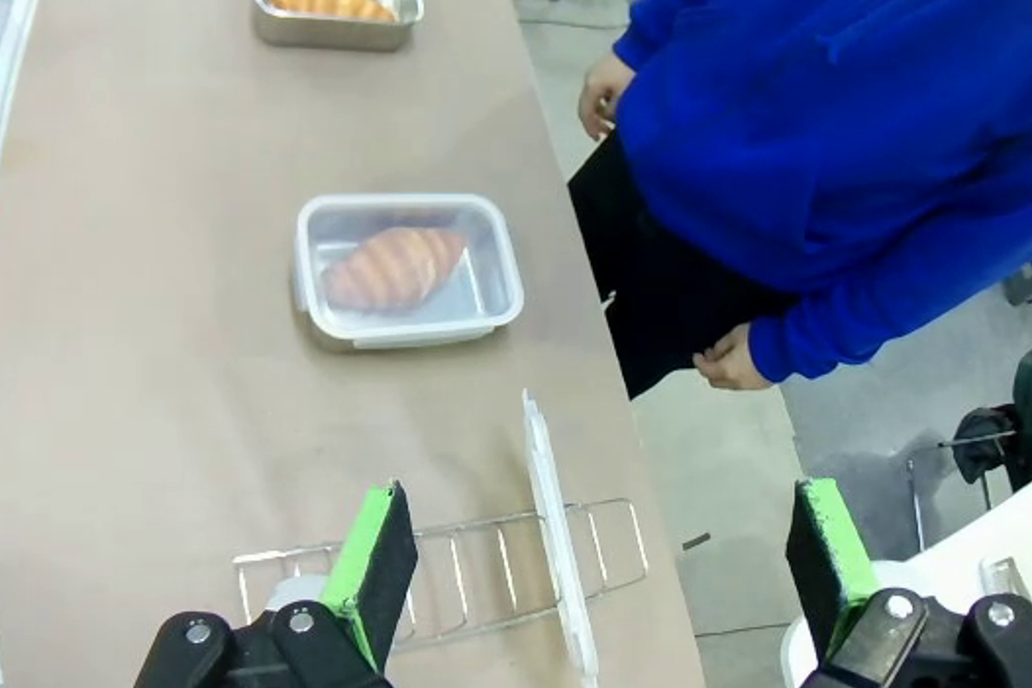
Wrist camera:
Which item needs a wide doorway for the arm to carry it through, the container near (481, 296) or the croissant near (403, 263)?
the container
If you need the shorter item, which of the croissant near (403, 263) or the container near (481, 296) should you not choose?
the container
